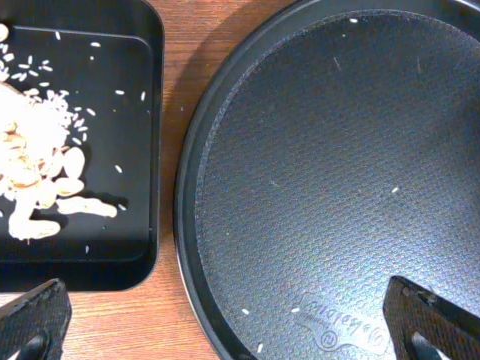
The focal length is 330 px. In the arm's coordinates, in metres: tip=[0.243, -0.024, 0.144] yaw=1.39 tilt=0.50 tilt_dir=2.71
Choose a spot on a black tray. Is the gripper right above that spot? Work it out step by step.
Black tray: pixel (12, 265)
Spot straight below the gripper: (200, 231)
Error right in the image ≈ -0.132 m
Error up in the image ≈ -0.023 m
Image right, in the arm's axes = (cos(yaw), sin(yaw)) = (cos(1.39), sin(1.39)) = (0.180, 0.984)
Image up, in the arm's axes = (-sin(yaw), cos(yaw)) = (-0.984, 0.180)
Move = error right × image right + error up × image up = -0.132 × (0.180, 0.984) + (-0.023) × (-0.984, 0.180) = (-0.001, -0.134) m
New position = tip + move = (0.243, -0.024) + (-0.001, -0.134) = (0.242, -0.158) m
Distance to move = √((-0.001)² + (-0.134)²) = 0.134 m
Lined up (within 0.02 m)? 0.134 ≥ 0.02, so no
